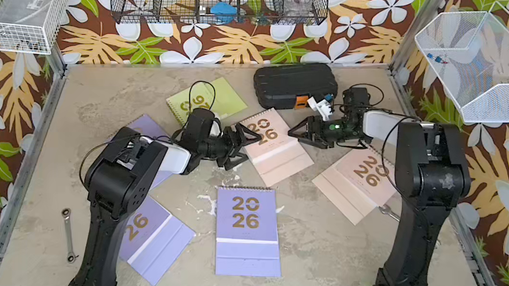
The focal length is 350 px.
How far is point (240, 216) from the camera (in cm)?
88.3
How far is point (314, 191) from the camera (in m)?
0.944
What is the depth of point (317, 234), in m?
0.877
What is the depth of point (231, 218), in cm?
88.1
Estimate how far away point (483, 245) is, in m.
0.880
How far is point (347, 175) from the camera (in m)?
0.962
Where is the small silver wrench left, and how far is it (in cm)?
(66, 212), 90.2 cm
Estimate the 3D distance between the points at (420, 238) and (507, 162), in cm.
37.6
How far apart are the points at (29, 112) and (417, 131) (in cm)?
103.7
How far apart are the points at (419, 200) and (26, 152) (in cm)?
102.6
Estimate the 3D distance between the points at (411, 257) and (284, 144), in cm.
43.9
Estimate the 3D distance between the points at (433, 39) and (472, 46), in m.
0.171
